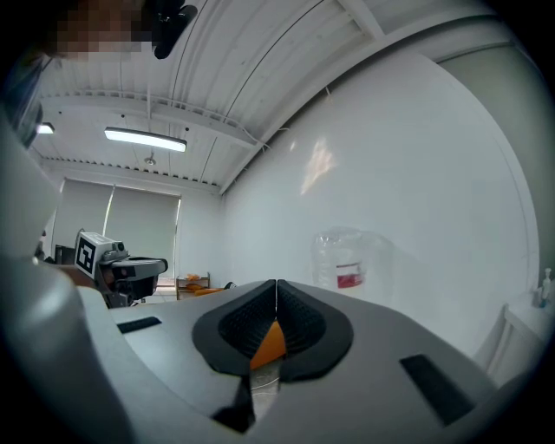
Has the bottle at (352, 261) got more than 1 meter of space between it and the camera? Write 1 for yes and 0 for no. 0
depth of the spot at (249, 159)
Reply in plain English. Relative to the camera, the spot at (249, 159) sits at a depth of 1.84 meters.
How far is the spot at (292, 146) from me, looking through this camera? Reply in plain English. Relative to the camera, the spot at (292, 146) sits at a depth of 1.26 meters.
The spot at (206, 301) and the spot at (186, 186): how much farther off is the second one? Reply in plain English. The depth of the spot at (186, 186) minus the depth of the spot at (206, 301) comes out to 2.35 meters.
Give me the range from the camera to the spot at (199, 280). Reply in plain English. The estimated depth of the spot at (199, 280) from the camera is 2.20 meters.
